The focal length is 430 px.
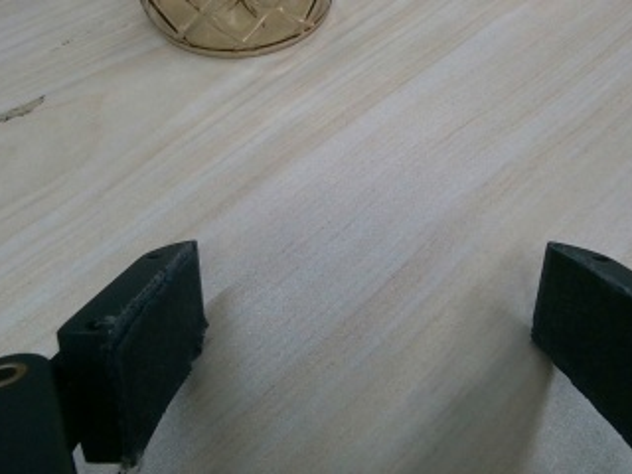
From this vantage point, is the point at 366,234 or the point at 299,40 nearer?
the point at 366,234

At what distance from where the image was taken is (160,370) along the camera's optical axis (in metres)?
0.074

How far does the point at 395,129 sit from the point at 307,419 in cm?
9.0

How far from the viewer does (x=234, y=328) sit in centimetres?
10.9

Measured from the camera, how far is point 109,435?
2.51 inches

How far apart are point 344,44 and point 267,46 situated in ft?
0.091

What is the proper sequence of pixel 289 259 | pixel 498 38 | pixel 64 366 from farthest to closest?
pixel 498 38
pixel 289 259
pixel 64 366

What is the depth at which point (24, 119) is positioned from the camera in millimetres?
142

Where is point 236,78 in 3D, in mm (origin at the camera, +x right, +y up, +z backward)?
(-27, 55, -149)

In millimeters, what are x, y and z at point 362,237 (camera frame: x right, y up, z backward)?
(13, 0, -119)

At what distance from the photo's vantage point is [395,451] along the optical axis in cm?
9.5

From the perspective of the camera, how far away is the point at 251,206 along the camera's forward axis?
125 mm

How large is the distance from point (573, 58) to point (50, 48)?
0.189 metres

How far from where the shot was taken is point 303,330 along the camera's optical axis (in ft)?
0.353

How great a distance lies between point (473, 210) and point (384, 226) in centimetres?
2.7

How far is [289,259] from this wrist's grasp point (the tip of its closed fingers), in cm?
2.1

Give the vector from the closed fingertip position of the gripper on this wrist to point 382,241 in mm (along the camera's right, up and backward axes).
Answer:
(4, 6, -5)

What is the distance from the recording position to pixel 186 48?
0.503 feet

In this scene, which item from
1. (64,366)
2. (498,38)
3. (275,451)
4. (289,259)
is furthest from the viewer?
(498,38)

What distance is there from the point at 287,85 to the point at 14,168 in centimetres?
8.9

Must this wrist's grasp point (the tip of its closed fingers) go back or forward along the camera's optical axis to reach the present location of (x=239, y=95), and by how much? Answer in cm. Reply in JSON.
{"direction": "forward", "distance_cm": 3.2}

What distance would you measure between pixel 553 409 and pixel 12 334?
13.3 centimetres

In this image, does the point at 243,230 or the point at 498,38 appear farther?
the point at 498,38

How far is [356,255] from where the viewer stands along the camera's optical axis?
116 millimetres

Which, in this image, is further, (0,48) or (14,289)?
(0,48)

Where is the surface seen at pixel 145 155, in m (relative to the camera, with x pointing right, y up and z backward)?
(-0.053, 0.025, -0.134)

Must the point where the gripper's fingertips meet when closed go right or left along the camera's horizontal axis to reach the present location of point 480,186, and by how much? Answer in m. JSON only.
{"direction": "right", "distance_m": 0.035}
